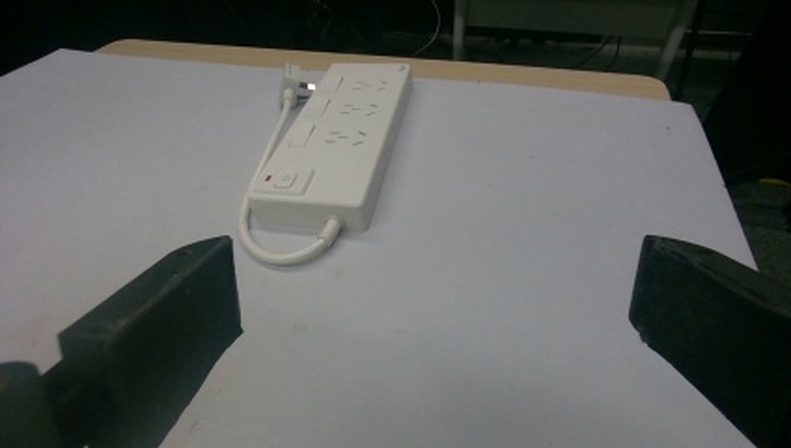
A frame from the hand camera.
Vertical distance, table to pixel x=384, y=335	0.0 inches
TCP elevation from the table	4.8 inches
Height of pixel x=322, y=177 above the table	1.0 inches
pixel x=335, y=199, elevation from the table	1.0 inches
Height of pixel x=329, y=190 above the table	1.0 inches
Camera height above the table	8.2 inches
